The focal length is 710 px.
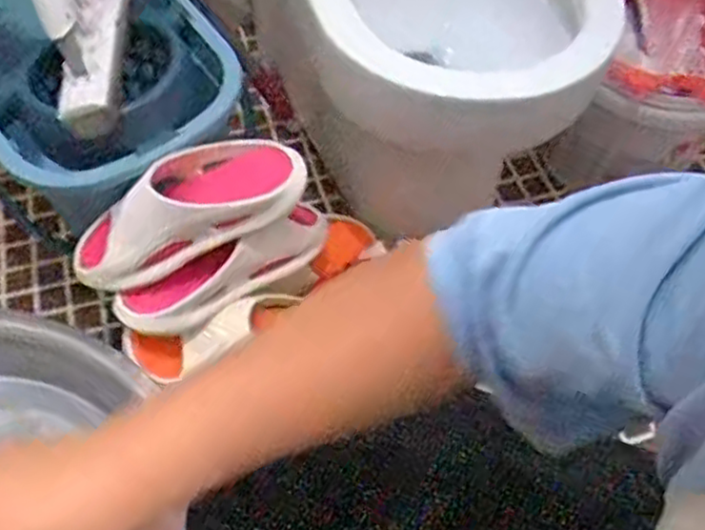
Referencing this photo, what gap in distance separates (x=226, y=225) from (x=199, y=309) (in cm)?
10.3

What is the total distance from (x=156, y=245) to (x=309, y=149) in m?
0.46

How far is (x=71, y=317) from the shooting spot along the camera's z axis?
0.97 metres

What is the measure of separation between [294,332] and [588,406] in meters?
0.15

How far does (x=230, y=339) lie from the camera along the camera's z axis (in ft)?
2.60

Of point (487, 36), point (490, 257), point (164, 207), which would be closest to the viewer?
point (490, 257)

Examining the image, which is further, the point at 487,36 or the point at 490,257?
the point at 487,36

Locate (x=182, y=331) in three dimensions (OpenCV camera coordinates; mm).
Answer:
(-185, 72, 772)

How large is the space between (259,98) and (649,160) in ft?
1.98

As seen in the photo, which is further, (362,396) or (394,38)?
(394,38)

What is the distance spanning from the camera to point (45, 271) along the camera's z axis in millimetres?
1007

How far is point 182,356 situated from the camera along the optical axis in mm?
781

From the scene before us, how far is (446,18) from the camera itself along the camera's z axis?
4.095ft

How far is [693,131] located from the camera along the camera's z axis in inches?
36.59

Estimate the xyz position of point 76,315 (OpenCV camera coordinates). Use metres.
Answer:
(-0.376, 0.068, 0.967)

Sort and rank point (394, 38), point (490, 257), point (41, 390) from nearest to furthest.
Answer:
point (490, 257)
point (41, 390)
point (394, 38)

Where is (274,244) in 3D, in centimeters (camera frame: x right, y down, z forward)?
(-8.4, -2.2, 76.5)

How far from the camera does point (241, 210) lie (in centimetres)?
72.2

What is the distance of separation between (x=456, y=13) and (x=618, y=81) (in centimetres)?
45.1

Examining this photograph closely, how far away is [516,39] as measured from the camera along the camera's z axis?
3.810ft

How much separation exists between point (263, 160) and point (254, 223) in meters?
0.08

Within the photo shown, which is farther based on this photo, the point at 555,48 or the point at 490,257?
the point at 555,48

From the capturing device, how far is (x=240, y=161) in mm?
779
